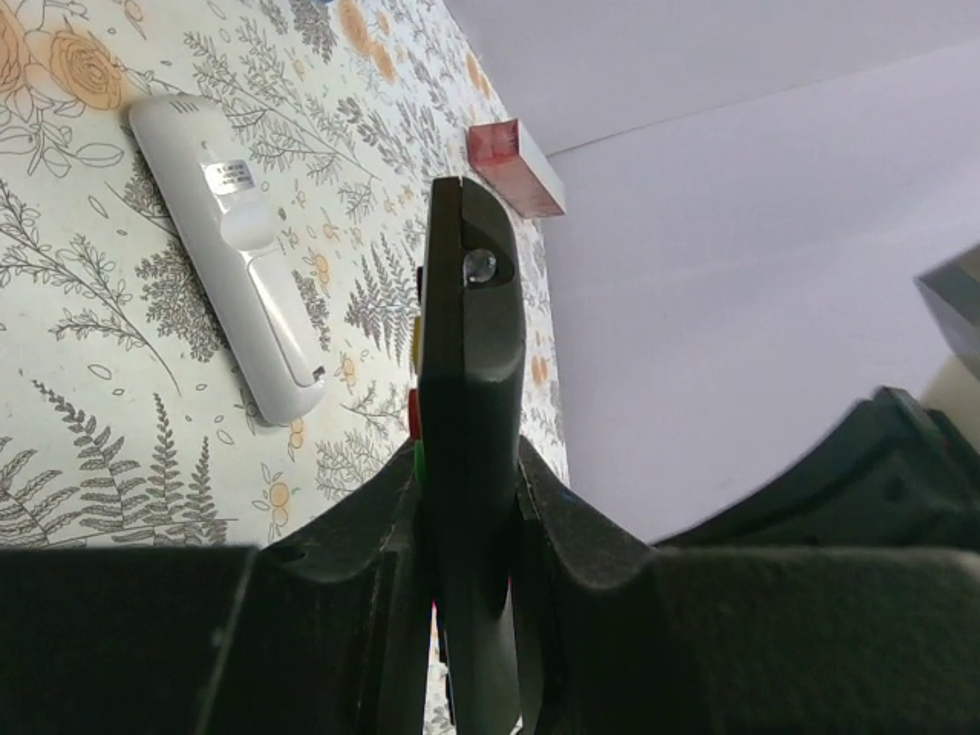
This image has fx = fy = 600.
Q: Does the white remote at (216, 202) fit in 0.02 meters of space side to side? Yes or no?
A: No
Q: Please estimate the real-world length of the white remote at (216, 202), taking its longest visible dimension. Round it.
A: ~0.14 meters
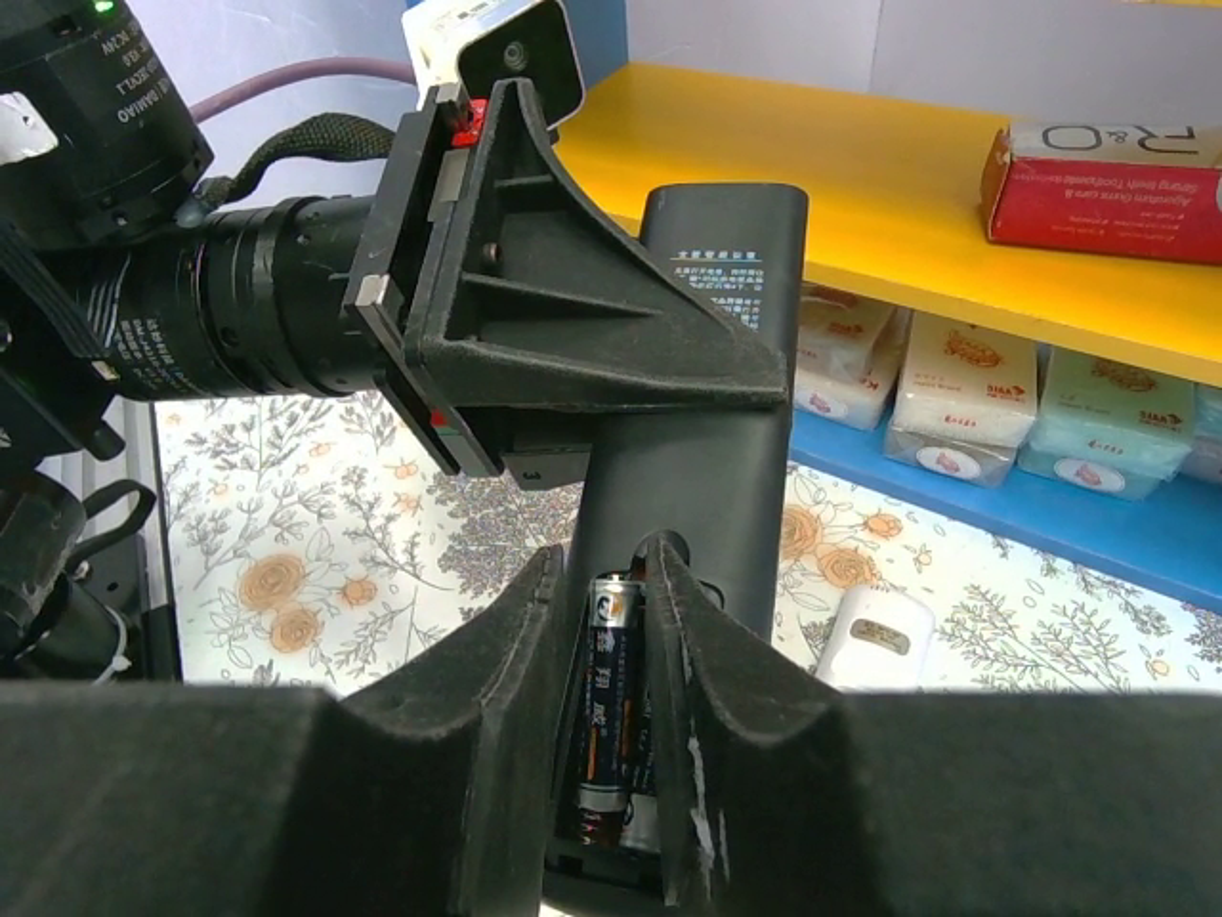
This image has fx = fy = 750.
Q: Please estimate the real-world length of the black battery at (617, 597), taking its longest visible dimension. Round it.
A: ~0.05 meters
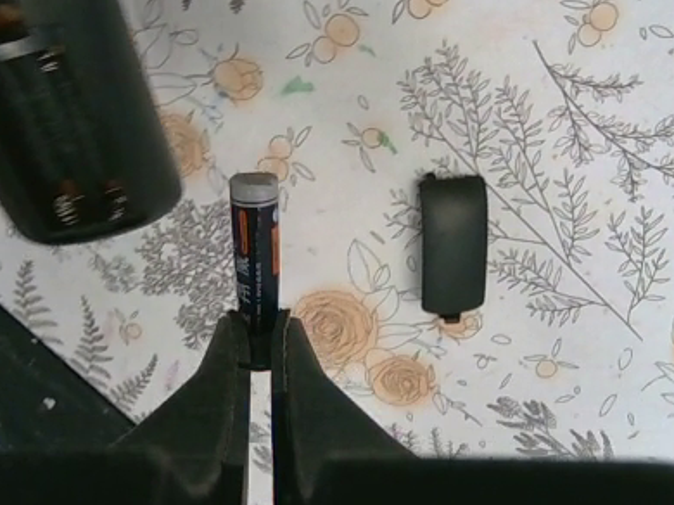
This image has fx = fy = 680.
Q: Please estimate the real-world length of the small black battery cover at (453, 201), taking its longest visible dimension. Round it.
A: ~0.06 meters
